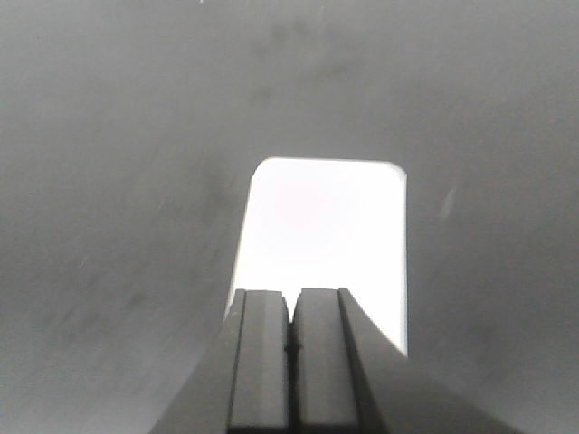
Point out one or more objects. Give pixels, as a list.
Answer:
- tray (321,235)

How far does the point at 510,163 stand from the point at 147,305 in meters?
0.38

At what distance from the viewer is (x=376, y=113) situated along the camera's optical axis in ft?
1.68

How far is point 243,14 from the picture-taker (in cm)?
62.6

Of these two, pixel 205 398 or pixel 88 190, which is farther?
pixel 88 190

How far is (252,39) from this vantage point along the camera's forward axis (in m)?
0.60

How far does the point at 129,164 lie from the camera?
494 millimetres

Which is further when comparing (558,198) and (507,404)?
(558,198)

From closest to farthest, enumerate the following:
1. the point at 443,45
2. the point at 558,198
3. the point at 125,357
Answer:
the point at 125,357 < the point at 558,198 < the point at 443,45

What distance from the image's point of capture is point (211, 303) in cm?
40.4

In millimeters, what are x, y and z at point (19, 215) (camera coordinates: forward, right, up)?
(462, -275, -14)

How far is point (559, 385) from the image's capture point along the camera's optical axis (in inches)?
13.81

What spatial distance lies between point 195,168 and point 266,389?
426 millimetres

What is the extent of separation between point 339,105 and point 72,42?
1.248ft

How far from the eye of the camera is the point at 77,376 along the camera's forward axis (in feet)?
1.23

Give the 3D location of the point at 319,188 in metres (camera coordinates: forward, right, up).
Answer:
(0.262, 0.018, 0.008)

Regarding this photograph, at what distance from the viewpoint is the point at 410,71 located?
1.781 feet

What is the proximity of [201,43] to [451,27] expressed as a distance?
0.33m
